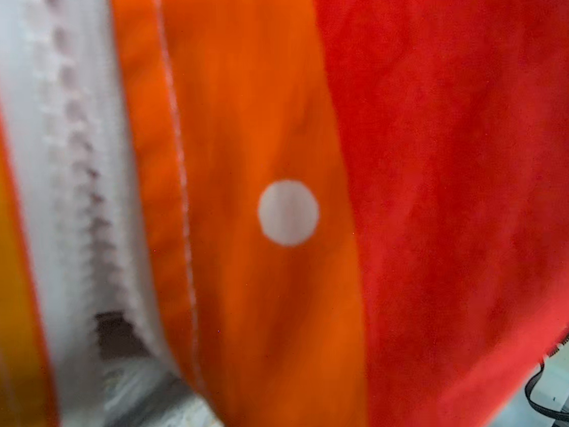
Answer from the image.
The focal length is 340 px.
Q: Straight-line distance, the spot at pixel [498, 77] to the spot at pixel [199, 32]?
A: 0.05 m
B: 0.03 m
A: A
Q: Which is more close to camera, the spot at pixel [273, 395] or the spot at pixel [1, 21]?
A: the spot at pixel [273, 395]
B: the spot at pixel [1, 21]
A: B
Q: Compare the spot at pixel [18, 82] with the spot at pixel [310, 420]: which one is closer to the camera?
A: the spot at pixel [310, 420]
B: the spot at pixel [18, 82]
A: B
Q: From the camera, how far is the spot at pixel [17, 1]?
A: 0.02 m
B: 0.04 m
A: B
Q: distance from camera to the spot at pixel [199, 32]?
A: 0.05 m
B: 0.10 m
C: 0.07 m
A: A
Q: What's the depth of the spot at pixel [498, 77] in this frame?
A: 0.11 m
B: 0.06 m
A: B
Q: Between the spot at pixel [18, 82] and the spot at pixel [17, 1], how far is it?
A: 0.01 m.
